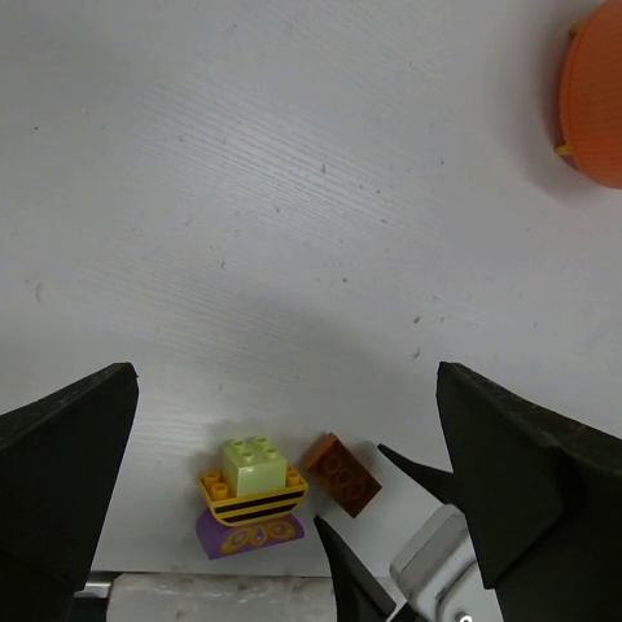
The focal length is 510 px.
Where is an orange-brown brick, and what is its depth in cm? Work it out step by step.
Pixel: (329, 463)
Endpoints: (325, 489), (355, 459)
Size in the image = √((355 − 325)² + (489 − 459)²) = 42 px
Real size ≈ 3.0 cm
Distance from the camera = focal length × real size / size in the image = 510 × 3.0 / 42 = 36.4 cm
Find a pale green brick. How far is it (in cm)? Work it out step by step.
Pixel: (254, 469)
Endpoints: (221, 469), (286, 462)
Size in the image = √((286 − 221)² + (469 − 462)²) = 65 px
Real size ≈ 4.0 cm
Distance from the camera = focal length × real size / size in the image = 510 × 4.0 / 65 = 31.4 cm
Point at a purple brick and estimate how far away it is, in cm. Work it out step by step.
Pixel: (223, 541)
Endpoints: (198, 536), (292, 516)
Size in the image = √((292 − 198)² + (536 − 516)²) = 96 px
Real size ≈ 5.9 cm
Distance from the camera = focal length × real size / size in the image = 510 × 5.9 / 96 = 31.3 cm
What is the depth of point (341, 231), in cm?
33.1
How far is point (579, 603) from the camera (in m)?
0.075
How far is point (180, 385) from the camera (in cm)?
30.2
